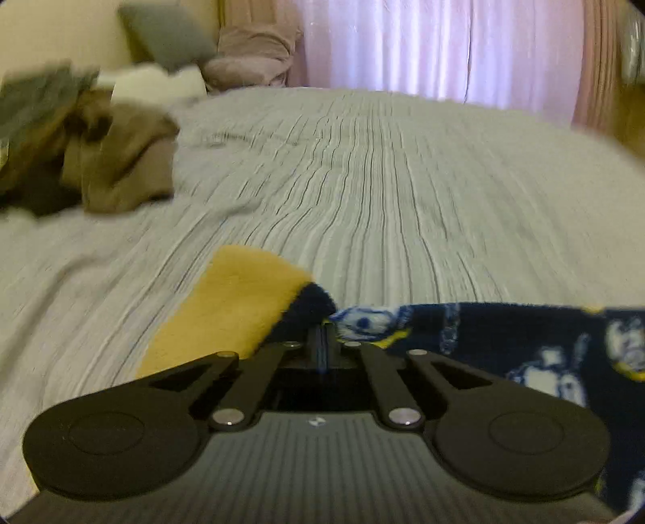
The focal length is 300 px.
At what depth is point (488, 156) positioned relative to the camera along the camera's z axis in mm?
477

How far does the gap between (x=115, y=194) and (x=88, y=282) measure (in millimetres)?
116

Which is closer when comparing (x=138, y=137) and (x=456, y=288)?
(x=456, y=288)

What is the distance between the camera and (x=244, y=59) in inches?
42.09

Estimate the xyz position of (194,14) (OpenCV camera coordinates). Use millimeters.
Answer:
(-635, -1184, 1039)

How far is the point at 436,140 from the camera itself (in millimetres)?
525

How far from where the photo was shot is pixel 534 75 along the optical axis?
1.12 meters

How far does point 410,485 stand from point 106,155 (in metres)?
0.36

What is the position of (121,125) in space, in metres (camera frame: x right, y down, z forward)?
(-0.224, -0.139, 0.256)

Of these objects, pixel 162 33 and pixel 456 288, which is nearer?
pixel 456 288

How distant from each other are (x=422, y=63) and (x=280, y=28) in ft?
2.51

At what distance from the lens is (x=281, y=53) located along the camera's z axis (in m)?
1.22

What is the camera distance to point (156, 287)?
0.649 feet

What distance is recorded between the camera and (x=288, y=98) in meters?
0.81

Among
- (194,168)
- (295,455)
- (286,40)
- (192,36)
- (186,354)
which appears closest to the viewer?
(295,455)

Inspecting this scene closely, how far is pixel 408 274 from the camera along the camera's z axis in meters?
0.22

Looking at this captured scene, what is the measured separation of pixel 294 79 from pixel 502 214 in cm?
144.8

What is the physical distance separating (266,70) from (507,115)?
1.01 meters

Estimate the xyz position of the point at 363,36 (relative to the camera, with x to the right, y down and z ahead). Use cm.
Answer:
(21.9, -110.4, 123.7)

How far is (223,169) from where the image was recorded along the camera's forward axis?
382 millimetres

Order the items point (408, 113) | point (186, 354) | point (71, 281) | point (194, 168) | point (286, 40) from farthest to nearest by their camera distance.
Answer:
point (286, 40)
point (408, 113)
point (194, 168)
point (71, 281)
point (186, 354)

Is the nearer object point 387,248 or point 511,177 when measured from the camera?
point 387,248

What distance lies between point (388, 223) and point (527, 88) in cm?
165.4
